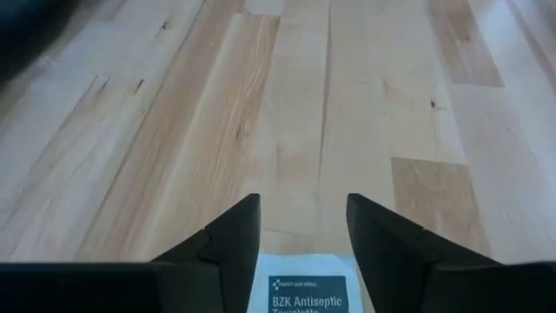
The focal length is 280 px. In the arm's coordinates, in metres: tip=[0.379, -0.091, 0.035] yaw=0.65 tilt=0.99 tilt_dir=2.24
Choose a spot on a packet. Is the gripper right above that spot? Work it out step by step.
Packet: pixel (306, 292)
Going straight down, the gripper lands at: (302, 246)
Gap right in the picture ≈ -0.001 m
Gap up in the picture ≈ -0.022 m
Picture right, in the arm's axes = (cos(yaw), sin(yaw)) = (cos(0.65), sin(0.65)) = (0.796, 0.605)
Picture up, in the arm's axes = (-sin(yaw), cos(yaw)) = (-0.605, 0.796)
Move = gap right · picture right + gap up · picture up = -0.001 · (0.796, 0.605) + (-0.022) · (-0.605, 0.796) = (0.013, -0.018) m
Goal = tip + move = (0.379, -0.091) + (0.013, -0.018) = (0.392, -0.109) m
Distance to move = √(0.013² + (-0.018)²) = 0.022 m
Lined up (within 0.02 m)? 0.022 ≥ 0.02, so no
